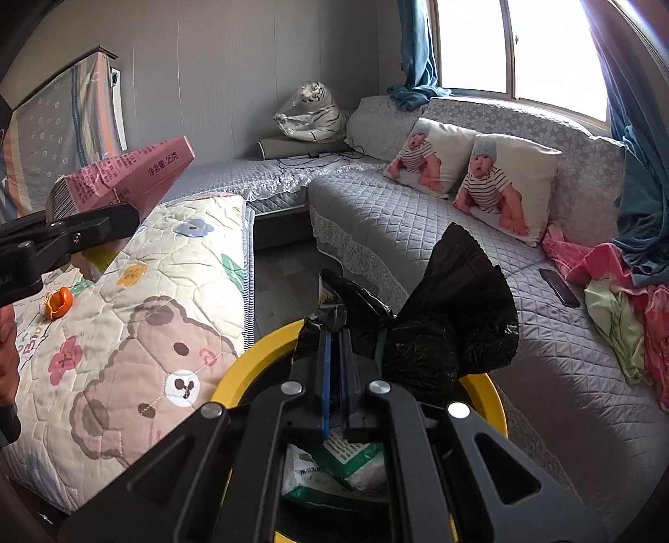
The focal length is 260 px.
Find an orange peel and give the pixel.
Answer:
[59,303]

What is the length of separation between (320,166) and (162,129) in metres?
1.380

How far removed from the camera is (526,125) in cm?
70.9

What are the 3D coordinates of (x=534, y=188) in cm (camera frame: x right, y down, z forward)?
(66.2, -27.4, 62.4)

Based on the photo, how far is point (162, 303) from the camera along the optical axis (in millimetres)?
260

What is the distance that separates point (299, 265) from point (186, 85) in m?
1.713

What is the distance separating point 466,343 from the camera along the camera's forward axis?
109mm

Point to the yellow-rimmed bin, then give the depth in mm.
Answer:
[255, 368], 237 mm

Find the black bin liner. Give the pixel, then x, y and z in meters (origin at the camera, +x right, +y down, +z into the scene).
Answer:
[452, 309], at (0.058, 0.019, 0.117)

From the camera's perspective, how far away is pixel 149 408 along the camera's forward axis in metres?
0.158

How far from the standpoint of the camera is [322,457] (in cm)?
23.5

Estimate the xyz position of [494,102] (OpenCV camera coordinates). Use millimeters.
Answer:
(775, -818, 858)

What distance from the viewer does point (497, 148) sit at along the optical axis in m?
0.726

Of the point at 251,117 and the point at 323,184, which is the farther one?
the point at 251,117

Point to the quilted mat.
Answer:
(138, 301)

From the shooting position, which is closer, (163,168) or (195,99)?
(163,168)

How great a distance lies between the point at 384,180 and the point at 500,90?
1.092 metres

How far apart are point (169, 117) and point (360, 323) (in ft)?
7.271

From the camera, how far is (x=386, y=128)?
147.2 cm

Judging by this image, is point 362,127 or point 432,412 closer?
point 432,412

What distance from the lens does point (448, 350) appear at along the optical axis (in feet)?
0.345
